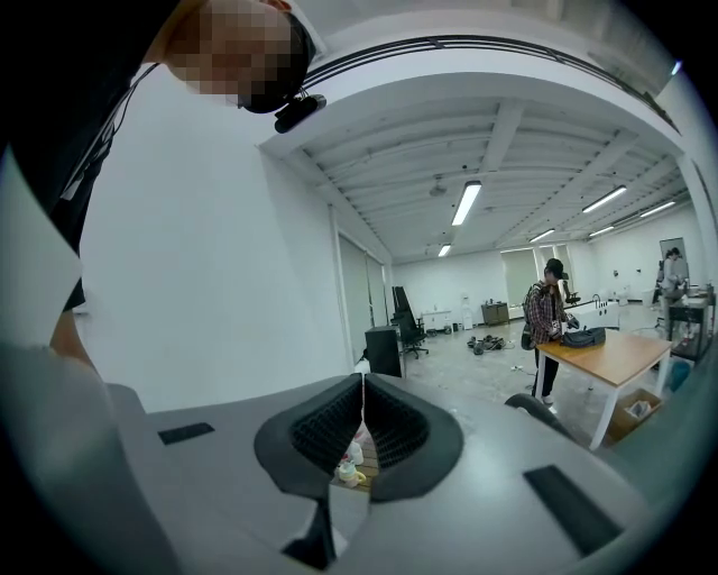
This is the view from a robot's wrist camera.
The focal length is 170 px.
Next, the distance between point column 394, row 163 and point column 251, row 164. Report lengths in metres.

Somewhere around 1.46 meters.

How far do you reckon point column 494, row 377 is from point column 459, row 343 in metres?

Somewhere around 2.11 meters.

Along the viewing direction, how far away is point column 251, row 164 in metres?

Point column 251, row 164 sits about 0.88 meters away.

